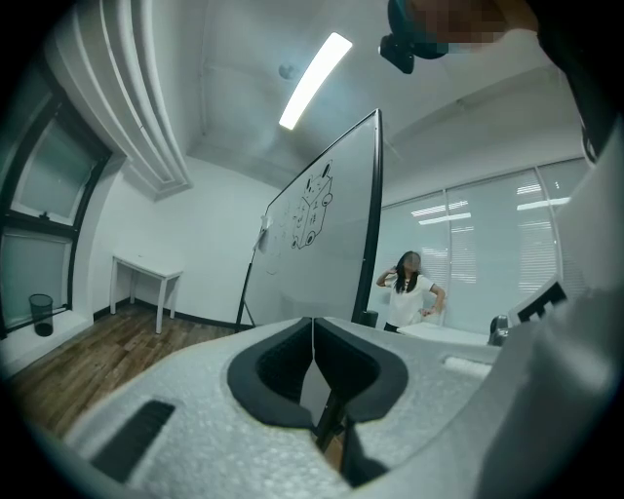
Q: Find the depth of the surface at (212, 125). Give it in m.
A: It's about 1.99 m away.
Q: Find the distance between the surface at (249, 249) and the camera. Give it in m.
A: 2.26 m from the camera.
Q: Farther one, the surface at (395, 211) or the surface at (269, 146)?
A: That's the surface at (269, 146).
Q: Camera distance of the surface at (393, 236) in m?
A: Estimated at 1.96 m.
Q: Say the depth of the surface at (300, 130). Give it in m.
A: Its depth is about 2.21 m.
Q: Guess how far the surface at (225, 179) is from the lens. Give it in m.
A: Its depth is about 2.13 m.
Q: Using depth, how far is the surface at (393, 236) from the surface at (300, 130) in m?
A: 2.39 m or so.
